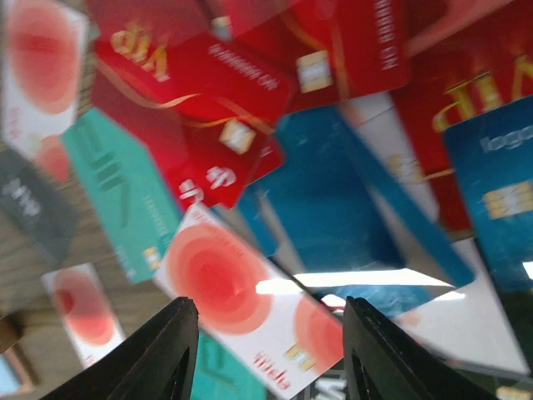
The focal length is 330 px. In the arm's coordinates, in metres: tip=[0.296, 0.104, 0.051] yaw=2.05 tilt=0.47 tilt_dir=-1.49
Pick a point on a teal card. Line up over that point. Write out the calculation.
Teal card: at (134, 204)
Where the gripper would land: (308, 268)
Error right in the image ≈ -0.087 m
Error up in the image ≈ 0.016 m
Image right, in the arm's axes = (cos(yaw), sin(yaw)) = (cos(2.05), sin(2.05)) = (-0.461, 0.887)
Image up, in the arm's axes = (-sin(yaw), cos(yaw)) = (-0.887, -0.461)
Move = error right × image right + error up × image up = -0.087 × (-0.461, 0.887) + 0.016 × (-0.887, -0.461) = (0.026, -0.085) m
Target = tip + move = (0.296, 0.104) + (0.026, -0.085) = (0.322, 0.019) m
Length of the move = √(0.026² + (-0.085)²) = 0.089 m
Lined up to begin with (within 0.02 m)? 0.089 ≥ 0.02, so no
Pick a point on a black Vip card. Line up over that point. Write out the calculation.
Black Vip card: at (30, 202)
Where the gripper would land: (308, 268)
Error right in the image ≈ -0.178 m
Error up in the image ≈ 0.007 m
Image right, in the arm's axes = (cos(yaw), sin(yaw)) = (cos(2.05), sin(2.05)) = (-0.461, 0.887)
Image up, in the arm's axes = (-sin(yaw), cos(yaw)) = (-0.887, -0.461)
Move = error right × image right + error up × image up = -0.178 × (-0.461, 0.887) + 0.007 × (-0.887, -0.461) = (0.076, -0.161) m
Target = tip + move = (0.296, 0.104) + (0.076, -0.161) = (0.372, -0.057) m
Length of the move = √(0.076² + (-0.161)²) = 0.178 m
Lined up to begin with (within 0.02 m)? 0.178 ≥ 0.02, so no
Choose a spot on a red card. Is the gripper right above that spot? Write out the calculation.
Red card: at (341, 47)
Where the gripper would land: (308, 268)
Error right in the image ≈ 0.010 m
Error up in the image ≈ 0.077 m
Image right, in the arm's axes = (cos(yaw), sin(yaw)) = (cos(2.05), sin(2.05)) = (-0.461, 0.887)
Image up, in the arm's axes = (-sin(yaw), cos(yaw)) = (-0.887, -0.461)
Move = error right × image right + error up × image up = 0.010 × (-0.461, 0.887) + 0.077 × (-0.887, -0.461) = (-0.073, -0.027) m
Target = tip + move = (0.296, 0.104) + (-0.073, -0.027) = (0.223, 0.077) m
Length of the move = √((-0.073)² + (-0.027)²) = 0.078 m
Lined up (within 0.02 m)? 0.078 ≥ 0.02, so no
